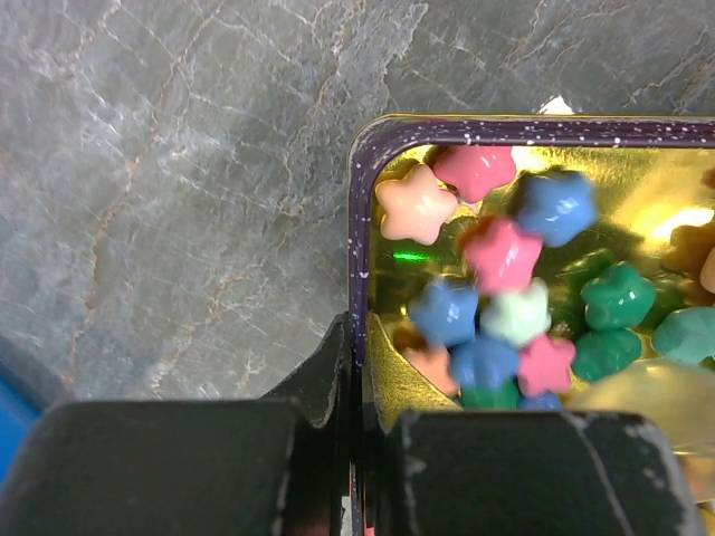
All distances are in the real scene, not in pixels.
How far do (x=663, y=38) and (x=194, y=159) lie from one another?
0.184 metres

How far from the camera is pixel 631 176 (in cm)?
13.9

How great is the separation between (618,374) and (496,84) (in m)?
0.117

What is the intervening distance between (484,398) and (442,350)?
0.071ft

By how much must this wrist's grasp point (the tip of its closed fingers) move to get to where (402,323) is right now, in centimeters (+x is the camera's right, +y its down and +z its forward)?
(1.5, 0.0, 0.4)

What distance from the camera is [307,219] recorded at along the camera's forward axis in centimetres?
18.9

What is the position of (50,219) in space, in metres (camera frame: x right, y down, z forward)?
(-0.147, -0.023, 0.202)

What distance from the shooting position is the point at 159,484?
1.19 inches

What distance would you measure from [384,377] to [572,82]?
138 millimetres

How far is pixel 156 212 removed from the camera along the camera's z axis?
196 mm

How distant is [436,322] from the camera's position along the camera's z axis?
14.4cm

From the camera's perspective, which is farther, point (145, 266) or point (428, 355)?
point (145, 266)

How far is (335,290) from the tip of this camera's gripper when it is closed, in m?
0.052

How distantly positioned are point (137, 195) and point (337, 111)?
0.098 metres

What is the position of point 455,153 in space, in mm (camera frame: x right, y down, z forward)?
(25, -32, 121)

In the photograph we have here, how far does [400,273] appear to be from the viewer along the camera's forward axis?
146mm

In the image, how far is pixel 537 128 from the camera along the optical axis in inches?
3.51

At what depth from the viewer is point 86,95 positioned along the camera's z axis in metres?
0.182

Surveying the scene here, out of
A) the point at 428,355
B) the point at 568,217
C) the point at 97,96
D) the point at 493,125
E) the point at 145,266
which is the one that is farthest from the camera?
the point at 145,266

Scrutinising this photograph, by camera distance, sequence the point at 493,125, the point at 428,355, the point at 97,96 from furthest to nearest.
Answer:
the point at 97,96, the point at 428,355, the point at 493,125

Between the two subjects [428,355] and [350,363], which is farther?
[428,355]

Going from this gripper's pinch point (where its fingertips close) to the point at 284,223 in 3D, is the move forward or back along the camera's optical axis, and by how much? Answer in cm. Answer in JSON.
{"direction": "forward", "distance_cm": 4.2}

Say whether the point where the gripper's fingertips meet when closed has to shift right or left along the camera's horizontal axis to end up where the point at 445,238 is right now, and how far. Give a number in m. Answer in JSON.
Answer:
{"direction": "right", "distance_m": 0.028}

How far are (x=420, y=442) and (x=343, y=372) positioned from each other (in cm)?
6.4

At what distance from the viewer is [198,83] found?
0.576 ft

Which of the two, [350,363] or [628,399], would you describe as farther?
[628,399]

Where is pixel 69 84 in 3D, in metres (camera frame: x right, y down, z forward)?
(-0.123, -0.078, 0.181)
